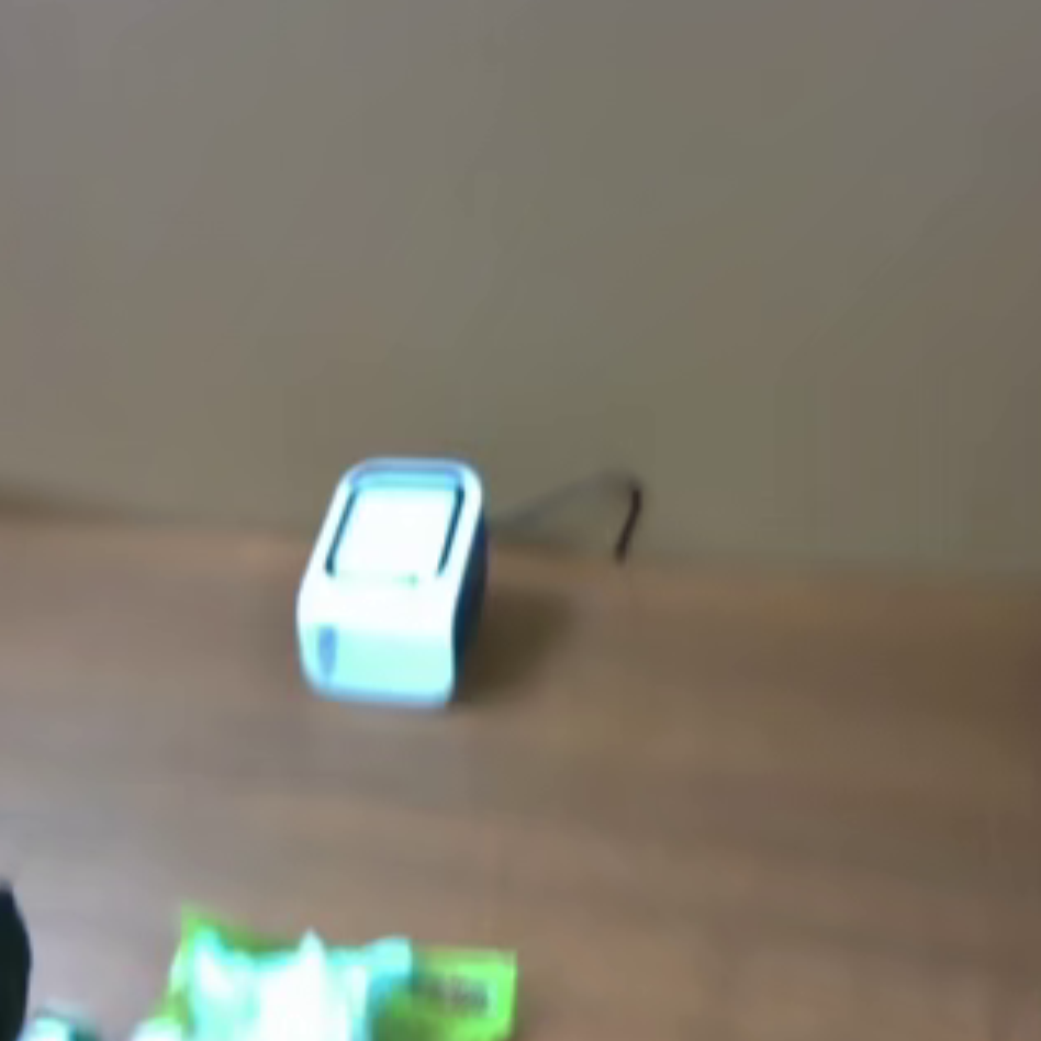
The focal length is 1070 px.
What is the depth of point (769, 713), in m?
0.570
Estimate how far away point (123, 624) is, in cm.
68.4
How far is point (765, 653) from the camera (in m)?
0.610
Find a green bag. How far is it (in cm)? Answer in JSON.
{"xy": [439, 1026], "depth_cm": 40.1}
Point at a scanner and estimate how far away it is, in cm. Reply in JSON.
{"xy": [393, 581], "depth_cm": 58.4}
